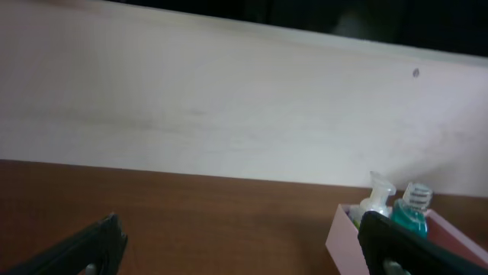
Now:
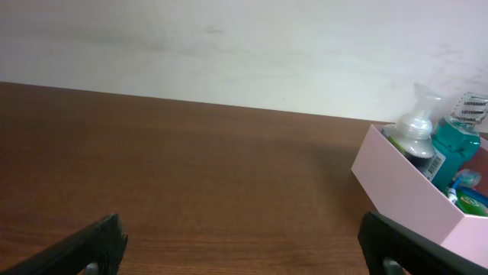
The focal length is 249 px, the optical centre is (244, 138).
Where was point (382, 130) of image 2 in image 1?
[348, 211]
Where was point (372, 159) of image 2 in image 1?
[341, 238]
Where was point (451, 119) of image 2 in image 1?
[403, 205]
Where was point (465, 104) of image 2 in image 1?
[411, 194]
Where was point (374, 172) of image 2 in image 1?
[343, 251]
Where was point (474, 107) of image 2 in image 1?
[418, 198]
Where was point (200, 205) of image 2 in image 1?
out of view
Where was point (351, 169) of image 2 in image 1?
[326, 244]
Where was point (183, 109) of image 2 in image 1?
[168, 182]
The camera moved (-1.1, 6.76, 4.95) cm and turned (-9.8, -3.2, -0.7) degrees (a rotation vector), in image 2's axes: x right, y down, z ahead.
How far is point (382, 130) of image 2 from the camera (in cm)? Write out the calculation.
Same point in image 1: (348, 211)
Lens distortion: small
Without the rotation = (348, 211) rotated by (9.8, 3.2, 0.7) degrees = (360, 169)
Shift in y = 169 - 130 = 39 px
Pixels from centre = 169 - 138 = 31 px
Depth = (focal length · move down - pixels from centre · move ahead) / shift = (249 · 6.76 - 31 · 4.95) / 39 = (1683.24 - 153.45) / 39 = 1529.79 / 39 = 39.2 cm
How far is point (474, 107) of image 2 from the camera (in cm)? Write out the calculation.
Same point in image 1: (418, 198)
Lens distortion: small
Without the rotation = (418, 198) rotated by (9.8, 3.2, 0.7) degrees = (434, 158)
Shift in y = 158 - 107 = 51 px
Pixels from centre = 158 - 138 = 20 px
Depth = (focal length · move down - pixels from centre · move ahead) / shift = (249 · 6.76 - 20 · 4.95) / 51 = (1683.24 - 99) / 51 = 1584.24 / 51 = 31.1 cm
